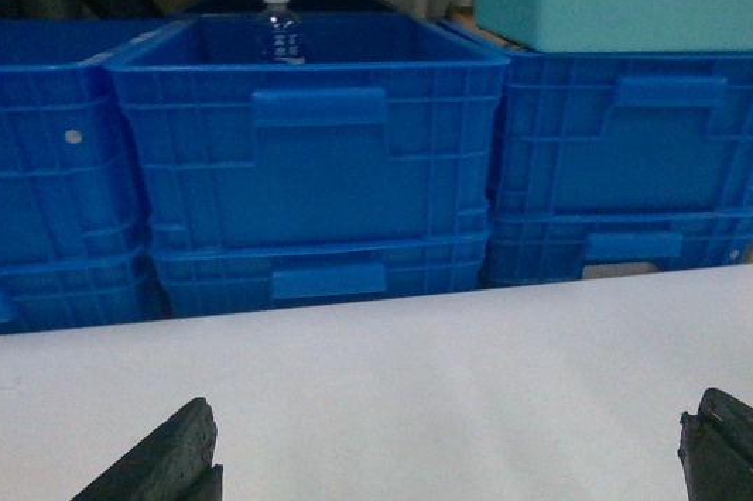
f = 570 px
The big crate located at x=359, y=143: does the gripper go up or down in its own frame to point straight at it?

down

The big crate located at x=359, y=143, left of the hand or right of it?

left

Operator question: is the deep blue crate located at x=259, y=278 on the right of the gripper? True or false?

False.

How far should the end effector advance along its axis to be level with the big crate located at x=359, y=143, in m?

0.397

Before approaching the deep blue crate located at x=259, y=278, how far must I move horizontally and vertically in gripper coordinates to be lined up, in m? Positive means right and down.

[-0.142, 0.186]

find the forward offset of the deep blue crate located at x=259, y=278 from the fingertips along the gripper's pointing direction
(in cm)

37.9

